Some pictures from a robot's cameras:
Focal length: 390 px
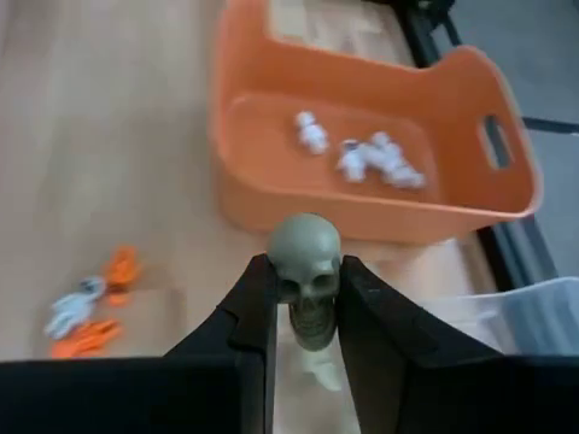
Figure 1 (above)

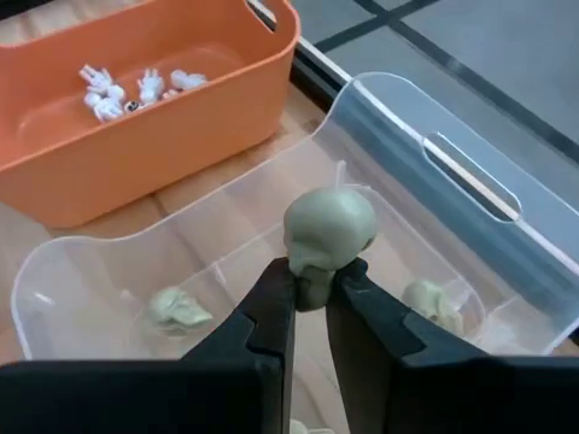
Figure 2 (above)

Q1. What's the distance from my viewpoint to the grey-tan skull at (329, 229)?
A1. roughly 3.6 in

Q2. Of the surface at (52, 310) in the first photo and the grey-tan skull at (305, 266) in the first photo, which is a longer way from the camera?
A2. the surface at (52, 310) in the first photo

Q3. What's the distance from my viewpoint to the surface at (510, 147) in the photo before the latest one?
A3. roughly 10.5 in

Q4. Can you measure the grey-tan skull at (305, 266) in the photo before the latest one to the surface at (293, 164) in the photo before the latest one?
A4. roughly 7.9 in

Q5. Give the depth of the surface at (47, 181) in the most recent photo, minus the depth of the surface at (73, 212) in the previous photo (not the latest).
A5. -1.7 in

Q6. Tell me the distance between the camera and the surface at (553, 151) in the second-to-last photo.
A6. roughly 72.5 in

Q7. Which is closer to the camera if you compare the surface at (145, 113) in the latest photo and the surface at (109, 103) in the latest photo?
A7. the surface at (145, 113) in the latest photo

